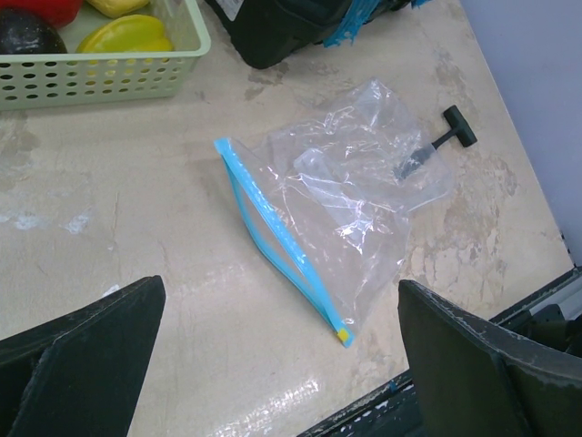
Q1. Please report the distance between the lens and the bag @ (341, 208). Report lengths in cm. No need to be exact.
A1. 49 centimetres.

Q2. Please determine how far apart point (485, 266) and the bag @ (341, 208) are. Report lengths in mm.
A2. 273 millimetres.

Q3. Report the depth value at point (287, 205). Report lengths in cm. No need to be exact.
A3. 45 centimetres.

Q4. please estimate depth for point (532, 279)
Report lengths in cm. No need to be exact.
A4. 64 centimetres.

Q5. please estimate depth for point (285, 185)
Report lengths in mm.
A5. 456 millimetres.

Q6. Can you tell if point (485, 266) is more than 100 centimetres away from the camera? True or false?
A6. False.

